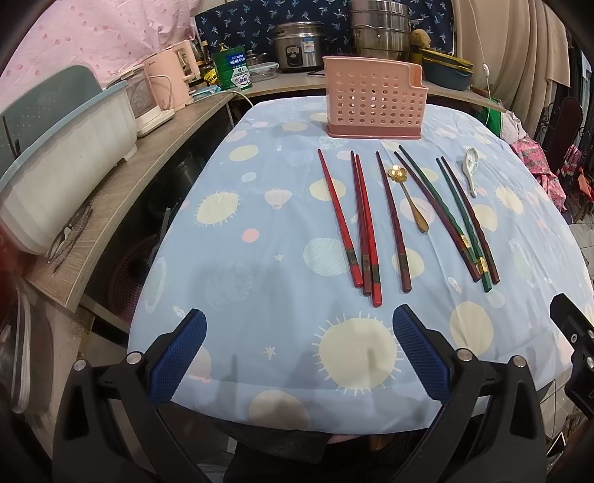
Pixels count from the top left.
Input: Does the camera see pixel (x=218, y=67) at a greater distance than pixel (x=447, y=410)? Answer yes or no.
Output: yes
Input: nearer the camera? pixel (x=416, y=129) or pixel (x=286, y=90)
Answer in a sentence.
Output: Pixel (x=416, y=129) is closer to the camera.
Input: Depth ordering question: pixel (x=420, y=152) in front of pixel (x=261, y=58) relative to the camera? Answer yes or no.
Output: yes
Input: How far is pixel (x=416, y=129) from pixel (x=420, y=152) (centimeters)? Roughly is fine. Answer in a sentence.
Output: It's about 7 cm.
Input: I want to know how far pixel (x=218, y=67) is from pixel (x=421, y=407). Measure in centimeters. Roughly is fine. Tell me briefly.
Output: approx 98 cm
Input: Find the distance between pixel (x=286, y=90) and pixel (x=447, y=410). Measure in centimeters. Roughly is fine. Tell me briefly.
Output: Just about 83 cm.
